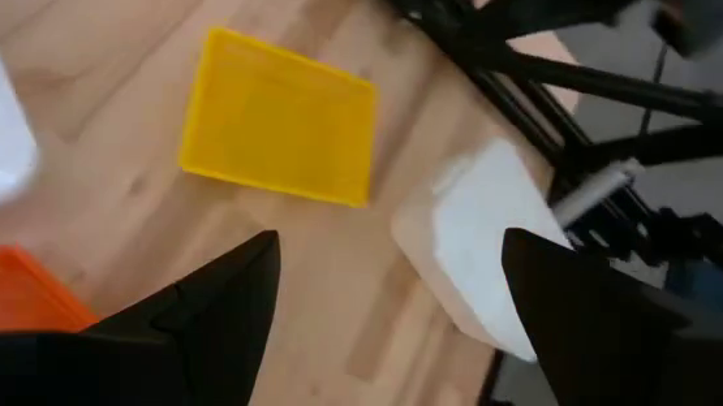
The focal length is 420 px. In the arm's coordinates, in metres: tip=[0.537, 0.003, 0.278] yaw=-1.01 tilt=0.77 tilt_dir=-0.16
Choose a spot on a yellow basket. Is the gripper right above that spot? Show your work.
Yellow basket: pixel (280, 117)
Going straight down, the gripper lands at: (184, 258)
Offset right in the picture: about 0.075 m
Offset up in the picture: about 0.131 m
Picture right, in the arm's axes = (cos(yaw), sin(yaw)) = (cos(-1.01), sin(-1.01)) = (0.532, -0.847)
Picture up, in the arm's axes = (-sin(yaw), cos(yaw)) = (0.847, 0.532)
Move = offset right * picture right + offset up * picture up = 0.075 * (0.532, -0.847) + 0.131 * (0.847, 0.532) = (0.151, 0.006) m
Target = tip + move = (0.537, 0.003) + (0.151, 0.006) = (0.688, 0.009) m
Distance to move = sqrt(0.151^2 + 0.006^2) = 0.151 m
Lined up (within 0.02 m)? 0.151 >= 0.02, so no
